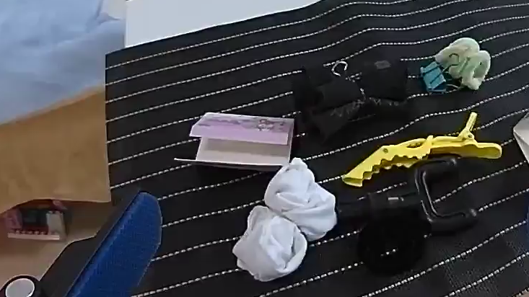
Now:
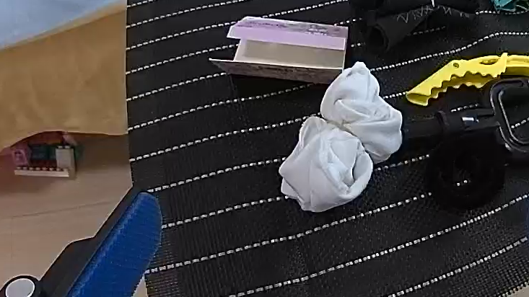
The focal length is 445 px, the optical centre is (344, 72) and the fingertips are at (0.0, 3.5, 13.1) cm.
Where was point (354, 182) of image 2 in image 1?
[292, 258]
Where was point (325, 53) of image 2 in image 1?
[271, 147]
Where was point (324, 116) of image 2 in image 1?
[267, 205]
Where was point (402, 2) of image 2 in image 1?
[336, 98]
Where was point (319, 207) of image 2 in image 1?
[265, 278]
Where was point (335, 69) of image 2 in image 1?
[277, 164]
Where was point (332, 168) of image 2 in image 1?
[271, 250]
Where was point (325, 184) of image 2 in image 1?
[266, 262]
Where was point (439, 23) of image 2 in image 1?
[372, 111]
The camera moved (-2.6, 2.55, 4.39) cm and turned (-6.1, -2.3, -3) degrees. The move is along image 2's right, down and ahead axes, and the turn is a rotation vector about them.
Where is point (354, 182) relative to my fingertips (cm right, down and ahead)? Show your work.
In image 1: (292, 258)
Lens distortion: too large to triangulate
Estimated depth ≈ 17.3 cm
Right of the camera = (x − centre x) × depth ÷ focal length = (354 − 344) × 17.3 ÷ 445 = 0.4 cm
Down from the camera = (y − centre y) × depth ÷ focal length = (182 − 72) × 17.3 ÷ 445 = 4.3 cm
From the fingertips = (right, down, depth) − fingertips = (0.4, 4.3, 17.3) − (0.0, 3.5, 13.1) = (0.4, 0.8, 4.2) cm
Is that point where the fingertips would close? no
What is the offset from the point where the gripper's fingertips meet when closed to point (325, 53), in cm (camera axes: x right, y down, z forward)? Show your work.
In image 1: (271, 147)
Lens distortion: small
Corrected for the turn = (271, 147) rotated by (6.1, 2.3, 3) degrees = (287, 95)
Disparity in y = 95 − 53 = 42 px
Pixels from centre = 95 − 72 = 23 px
Depth = (focal length × move down − pixels from centre × move ahead) ÷ disparity = (445 × 2.55 − 23 × 4.39) ÷ 42 = (1134.75 − 100.97) ÷ 42 = 1033.78 ÷ 42 = 24.6 cm
Right of the camera = (x − centre x) × depth ÷ focal length = (325 − 344) × 24.6 ÷ 445 = -1.1 cm
Down from the camera = (y − centre y) × depth ÷ focal length = (53 − 72) × 24.6 ÷ 445 = -1.1 cm
From the fingertips = (right, down, depth) − fingertips = (-1.1, -1.1, 24.6) − (0.0, 3.5, 13.1) = (-1.1, -4.6, 11.5) cm
Is that point where the fingertips would close? no
